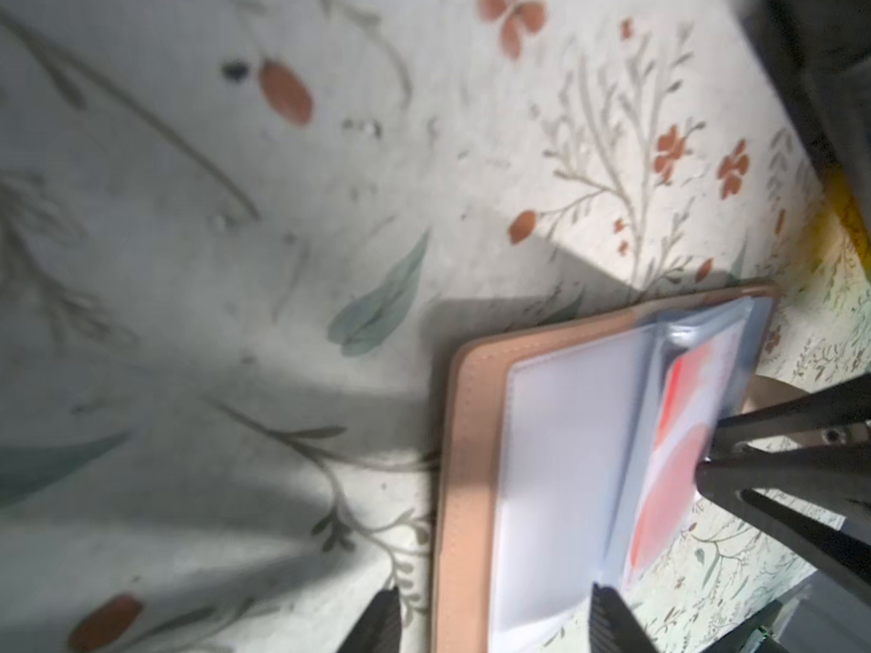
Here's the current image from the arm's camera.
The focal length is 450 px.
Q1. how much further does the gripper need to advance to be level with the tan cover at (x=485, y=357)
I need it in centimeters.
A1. 2.5 centimetres

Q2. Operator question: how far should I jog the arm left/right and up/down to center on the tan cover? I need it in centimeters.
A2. Left 0.0 centimetres / up 4.5 centimetres

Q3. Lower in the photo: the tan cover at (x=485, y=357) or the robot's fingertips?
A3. The robot's fingertips

